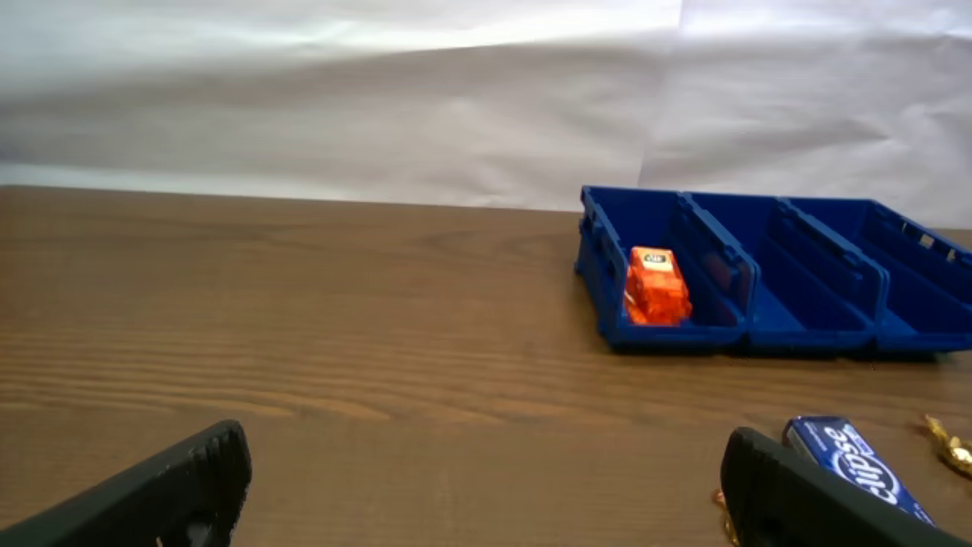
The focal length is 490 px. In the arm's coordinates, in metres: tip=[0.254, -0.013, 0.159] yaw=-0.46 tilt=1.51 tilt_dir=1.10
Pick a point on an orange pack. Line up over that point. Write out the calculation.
Orange pack: at (656, 289)
Where the gripper would land: below the picture
Gap right in the picture ≈ 0.138 m
Gap up in the picture ≈ 0.278 m
Picture right, in the arm's axes = (cos(yaw), sin(yaw)) = (cos(-0.46), sin(-0.46)) = (0.896, -0.444)
Picture up, in the arm's axes = (-sin(yaw), cos(yaw)) = (0.444, 0.896)
Move = gap right × picture right + gap up × picture up = 0.138 × (0.896, -0.444) + 0.278 × (0.444, 0.896) = (0.247, 0.188) m
New position = tip + move = (0.254, -0.013) + (0.247, 0.188) = (0.501, 0.175) m
Length of the move = √(0.247² + 0.188²) = 0.310 m
Already lined up (within 0.02 m)? 0.310 ≥ 0.02, so no
